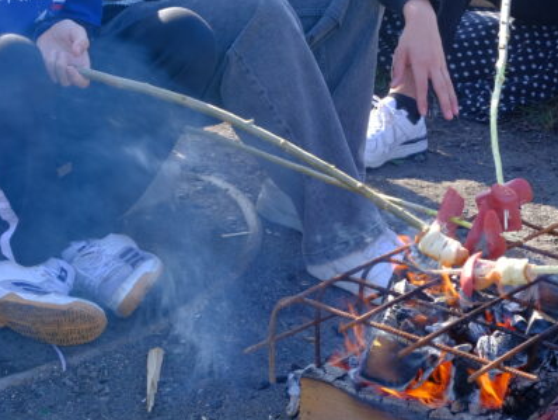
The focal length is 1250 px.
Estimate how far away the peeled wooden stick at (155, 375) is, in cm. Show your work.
Endpoints: (156, 347), (149, 411)
True size ~ 13.7 cm
Apparent size = sqrt((156 - 149)**2 + (411 - 347)**2) = 64 px
Distance = focal length * true size / apparent size = 1250 * 13.7 / 64 = 267.6 cm
